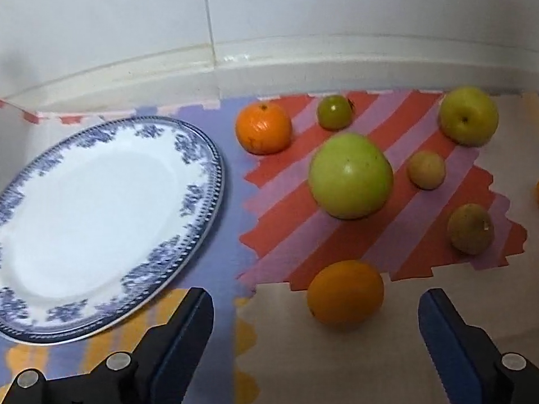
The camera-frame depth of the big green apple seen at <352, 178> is 18.3 cm.
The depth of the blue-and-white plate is 21.4 cm.
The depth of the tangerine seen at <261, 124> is 24.1 cm.
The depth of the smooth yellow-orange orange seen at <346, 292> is 14.8 cm.
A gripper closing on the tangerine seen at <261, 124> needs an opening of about 4.2 cm.
